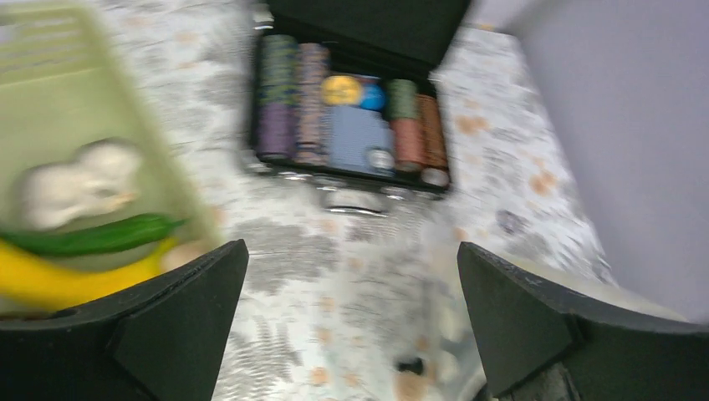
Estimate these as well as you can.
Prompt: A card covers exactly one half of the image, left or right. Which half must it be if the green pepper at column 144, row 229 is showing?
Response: Right

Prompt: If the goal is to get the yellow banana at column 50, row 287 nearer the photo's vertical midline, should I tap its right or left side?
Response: Left

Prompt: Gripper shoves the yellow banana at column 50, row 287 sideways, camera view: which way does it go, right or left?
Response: Left

